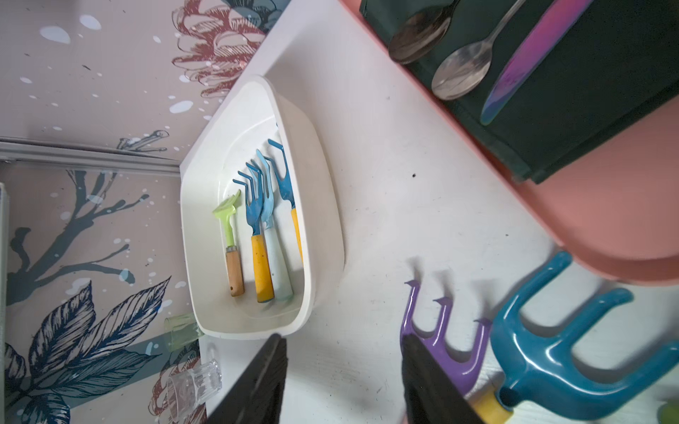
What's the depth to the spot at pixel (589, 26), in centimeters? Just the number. 14.5
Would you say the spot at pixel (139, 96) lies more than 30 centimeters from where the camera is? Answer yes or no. Yes
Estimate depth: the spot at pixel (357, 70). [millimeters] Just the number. 273
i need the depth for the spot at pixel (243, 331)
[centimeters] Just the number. 30.9
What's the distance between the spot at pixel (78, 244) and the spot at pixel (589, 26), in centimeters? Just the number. 93.9
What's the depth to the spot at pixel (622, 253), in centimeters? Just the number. 14.2
